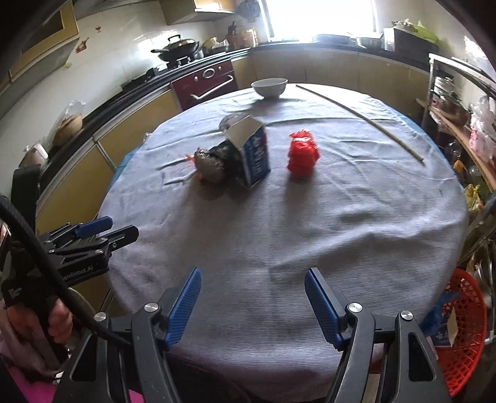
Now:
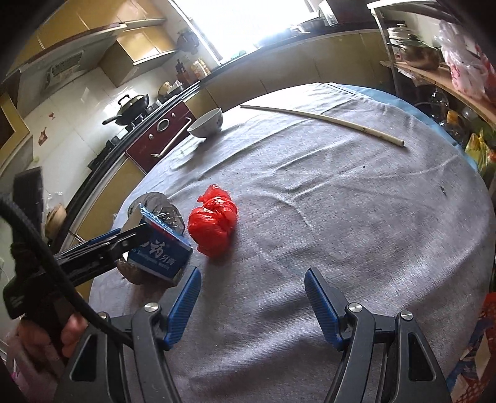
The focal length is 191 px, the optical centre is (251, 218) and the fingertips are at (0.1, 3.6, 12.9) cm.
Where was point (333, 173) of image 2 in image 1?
[379, 157]
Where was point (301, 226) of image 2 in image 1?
[360, 177]
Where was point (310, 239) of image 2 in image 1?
[367, 185]
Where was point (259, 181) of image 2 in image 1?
[327, 143]
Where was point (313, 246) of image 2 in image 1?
[369, 189]
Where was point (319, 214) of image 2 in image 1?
[371, 174]
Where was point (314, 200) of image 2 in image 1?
[367, 166]
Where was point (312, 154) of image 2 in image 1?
[365, 141]
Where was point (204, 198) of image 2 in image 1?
[297, 136]
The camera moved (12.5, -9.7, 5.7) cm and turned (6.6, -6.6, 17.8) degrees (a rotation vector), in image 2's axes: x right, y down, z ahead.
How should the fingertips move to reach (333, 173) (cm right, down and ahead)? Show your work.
Match in image 1: (379, 157)
Lens distortion: too large to triangulate
Depth by eye: about 21.0 cm
Right of the camera: about 9.9 cm
Down from the camera: about -5.4 cm
Offset = (right, down, depth) - fingertips = (9.9, -5.4, 21.0) - (0.1, 3.6, 12.9) = (9.8, -9.0, 8.1) cm
Between the fingers? no
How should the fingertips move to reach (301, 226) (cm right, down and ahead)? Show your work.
Match in image 1: (360, 177)
Lens distortion: too large to triangulate
Depth by eye: about 19.0 cm
Right of the camera = (x - centre x) * depth / focal length = (301 - 251) * 19.0 / 191 = 5.0 cm
Down from the camera = (y - centre y) * depth / focal length = (226 - 218) * 19.0 / 191 = 0.8 cm
Offset = (right, down, depth) - fingertips = (5.0, 0.8, 19.0) - (0.1, 3.6, 12.9) = (4.9, -2.8, 6.1) cm
Between the fingers? no
